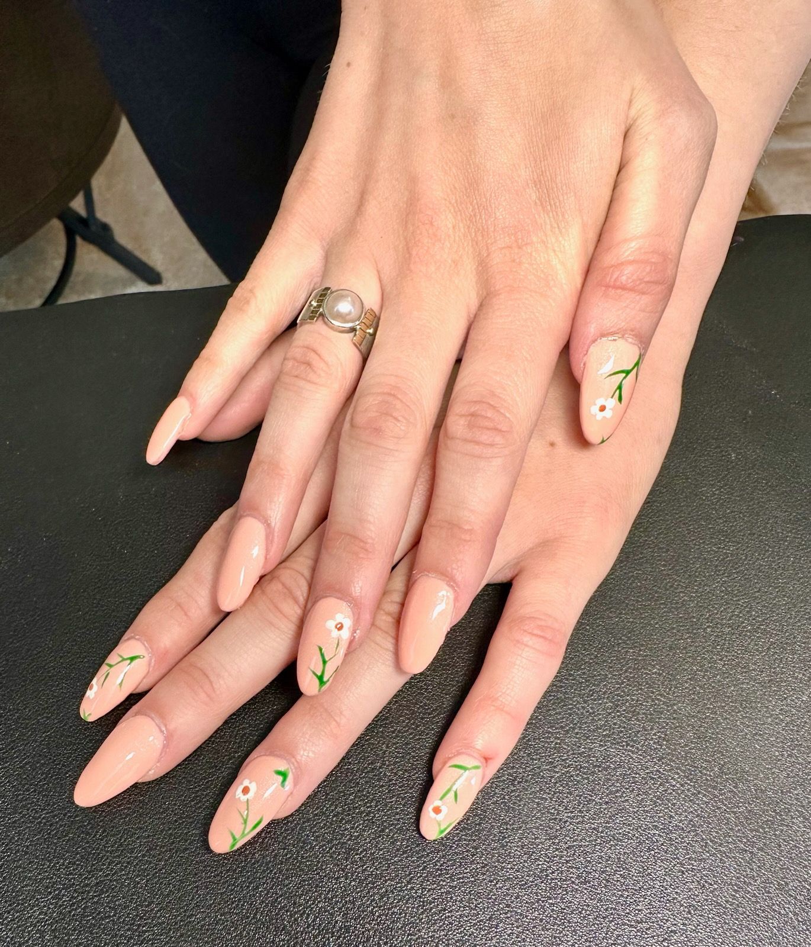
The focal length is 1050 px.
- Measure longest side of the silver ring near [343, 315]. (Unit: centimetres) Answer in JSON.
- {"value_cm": 2.0}
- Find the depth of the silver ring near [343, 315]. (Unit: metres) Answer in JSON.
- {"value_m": 0.276}
